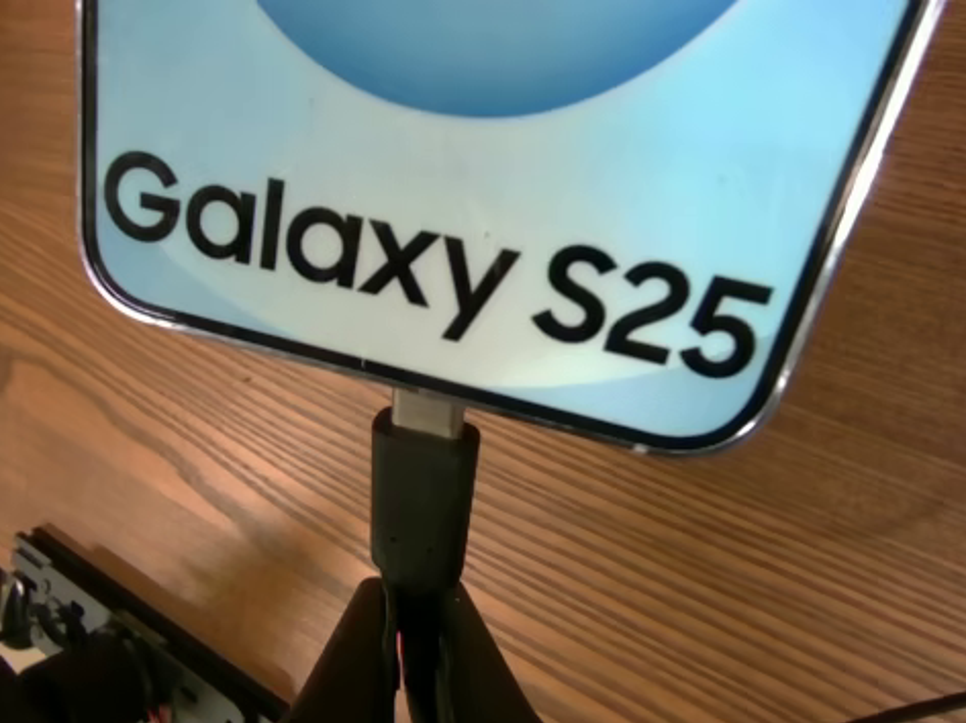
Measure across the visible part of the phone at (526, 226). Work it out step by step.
Physical size: about 6.8 cm
Edges: (82, 226), (852, 226)
Apparent size = 852 - 82 = 770 px
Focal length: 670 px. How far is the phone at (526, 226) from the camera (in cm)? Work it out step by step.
Distance from the camera = focal length * physical size / apparent size = 670 * 6.8 / 770 = 5.9 cm
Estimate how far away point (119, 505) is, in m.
0.467
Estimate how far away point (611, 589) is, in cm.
30.9
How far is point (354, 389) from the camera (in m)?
0.369
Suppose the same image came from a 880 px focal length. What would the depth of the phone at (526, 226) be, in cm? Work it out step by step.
Distance from the camera = focal length * physical size / apparent size = 880 * 6.8 / 770 = 7.8 cm
